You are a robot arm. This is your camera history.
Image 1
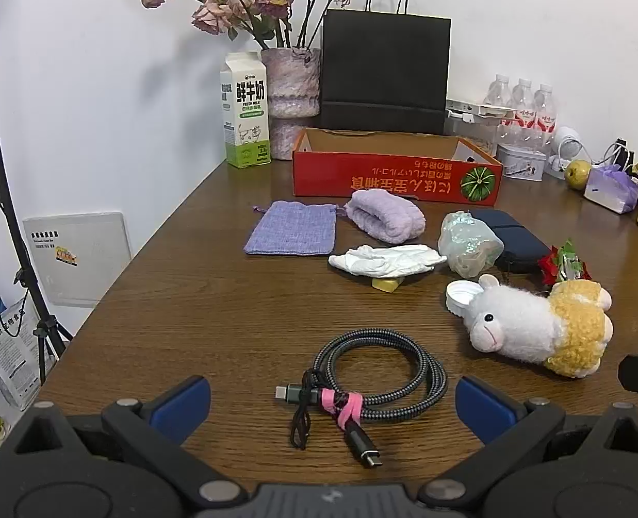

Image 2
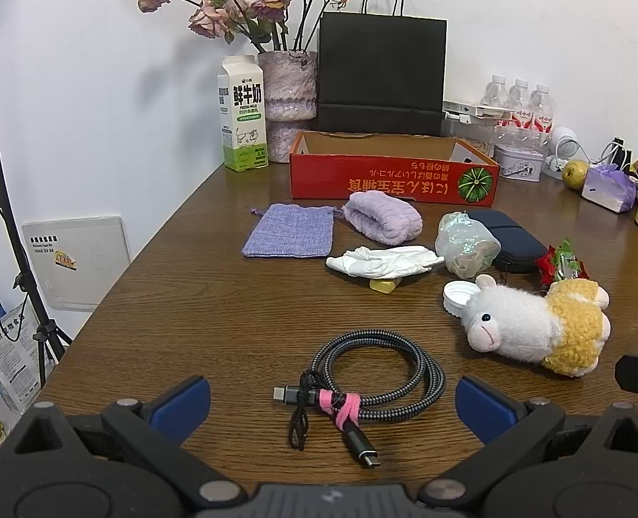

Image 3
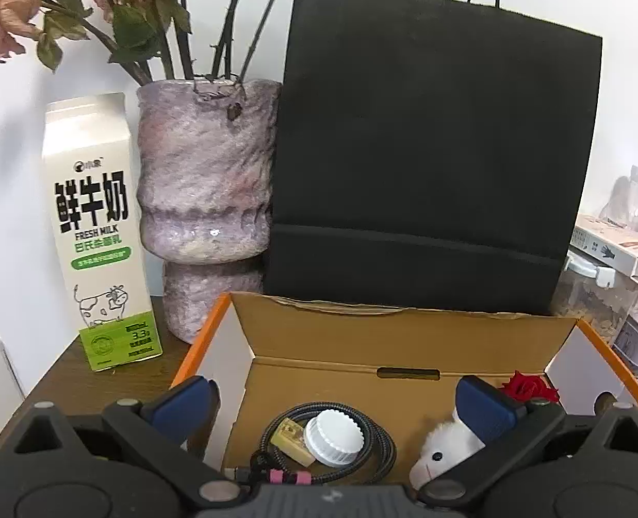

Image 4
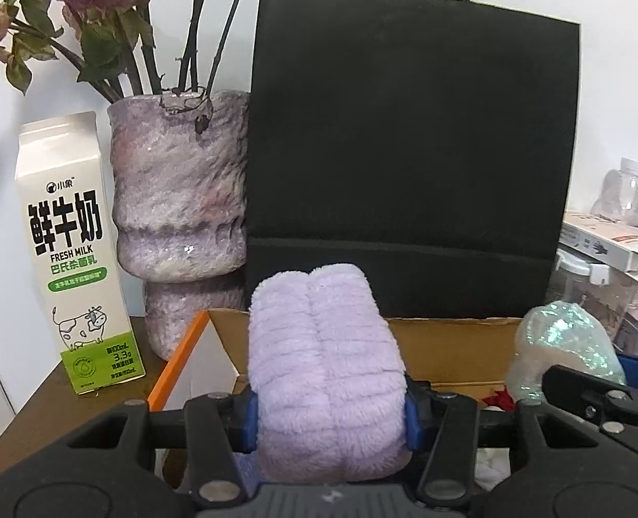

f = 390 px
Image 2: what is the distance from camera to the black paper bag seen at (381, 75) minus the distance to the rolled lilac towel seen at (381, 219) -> 28 cm
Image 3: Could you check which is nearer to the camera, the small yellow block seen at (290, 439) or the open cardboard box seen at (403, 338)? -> the small yellow block
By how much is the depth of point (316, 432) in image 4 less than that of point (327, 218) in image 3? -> 19 cm
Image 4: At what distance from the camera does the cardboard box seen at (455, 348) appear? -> 30 cm
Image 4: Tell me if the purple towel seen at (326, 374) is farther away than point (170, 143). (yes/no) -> no
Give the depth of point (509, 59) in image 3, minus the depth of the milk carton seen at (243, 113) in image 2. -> -46 cm
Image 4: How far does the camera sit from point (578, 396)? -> 12 cm
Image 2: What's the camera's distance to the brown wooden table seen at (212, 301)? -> 34 cm
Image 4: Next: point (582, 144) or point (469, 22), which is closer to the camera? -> point (469, 22)
